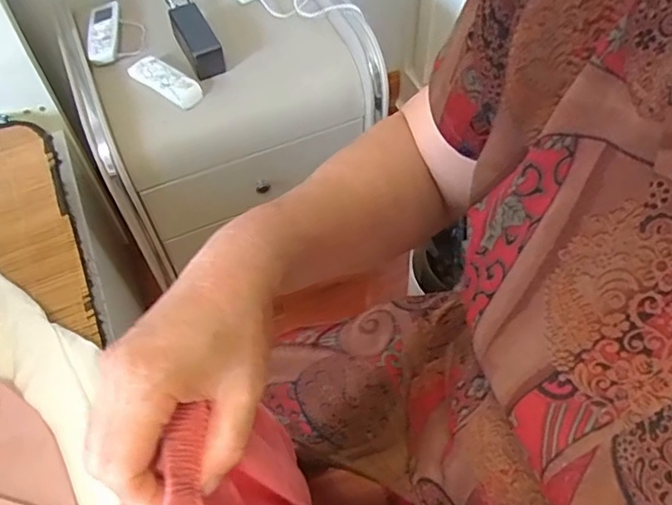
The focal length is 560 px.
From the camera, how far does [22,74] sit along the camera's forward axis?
0.939 metres

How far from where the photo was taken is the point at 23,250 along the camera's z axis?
79.7 cm

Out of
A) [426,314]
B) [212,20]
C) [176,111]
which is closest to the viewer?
[426,314]

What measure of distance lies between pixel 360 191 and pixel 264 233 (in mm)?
89

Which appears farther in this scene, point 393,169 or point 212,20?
point 212,20

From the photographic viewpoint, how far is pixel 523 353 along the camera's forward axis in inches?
10.78

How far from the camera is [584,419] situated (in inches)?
9.93

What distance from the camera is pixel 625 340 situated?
246 millimetres

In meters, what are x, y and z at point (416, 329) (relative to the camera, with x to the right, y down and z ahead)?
(0.077, 0.077, 0.553)

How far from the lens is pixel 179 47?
1.002 metres

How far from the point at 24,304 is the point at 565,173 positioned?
0.655 meters

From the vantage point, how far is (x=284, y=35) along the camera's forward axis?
38.92 inches

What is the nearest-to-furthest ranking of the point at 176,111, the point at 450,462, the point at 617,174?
the point at 617,174, the point at 450,462, the point at 176,111

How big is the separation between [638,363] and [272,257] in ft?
0.559

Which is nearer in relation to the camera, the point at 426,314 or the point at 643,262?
the point at 643,262

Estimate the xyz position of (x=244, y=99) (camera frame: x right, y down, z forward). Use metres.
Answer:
(-0.151, -0.243, 0.933)

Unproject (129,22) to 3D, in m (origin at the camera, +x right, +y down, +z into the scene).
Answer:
(-0.367, -0.399, 1.011)

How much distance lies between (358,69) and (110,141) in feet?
1.362

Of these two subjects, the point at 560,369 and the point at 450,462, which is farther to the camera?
the point at 450,462

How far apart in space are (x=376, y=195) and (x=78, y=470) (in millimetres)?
451

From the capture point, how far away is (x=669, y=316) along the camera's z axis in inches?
9.14

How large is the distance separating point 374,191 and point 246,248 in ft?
0.382

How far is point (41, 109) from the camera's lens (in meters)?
1.007
